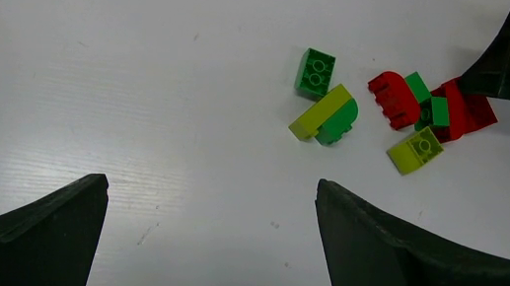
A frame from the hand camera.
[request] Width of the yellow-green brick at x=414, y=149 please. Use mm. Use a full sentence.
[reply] A grasp on the yellow-green brick at x=414, y=149 requires a jaw opening of about 31 mm.
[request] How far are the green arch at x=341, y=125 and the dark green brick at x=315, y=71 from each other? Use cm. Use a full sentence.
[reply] The green arch at x=341, y=125 and the dark green brick at x=315, y=71 sit about 6.5 cm from each other.
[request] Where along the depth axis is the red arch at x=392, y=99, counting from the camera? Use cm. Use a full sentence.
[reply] The camera is separated from the red arch at x=392, y=99 by 41.1 cm.
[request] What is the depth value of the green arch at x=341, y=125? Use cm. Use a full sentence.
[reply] The z-distance from the camera to the green arch at x=341, y=125 is 38.8 cm.
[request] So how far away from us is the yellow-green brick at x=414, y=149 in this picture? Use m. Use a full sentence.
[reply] The yellow-green brick at x=414, y=149 lies at roughly 0.413 m from the camera.
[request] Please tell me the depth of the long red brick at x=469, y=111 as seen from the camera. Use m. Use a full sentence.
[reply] In this image, the depth of the long red brick at x=469, y=111 is roughly 0.425 m.
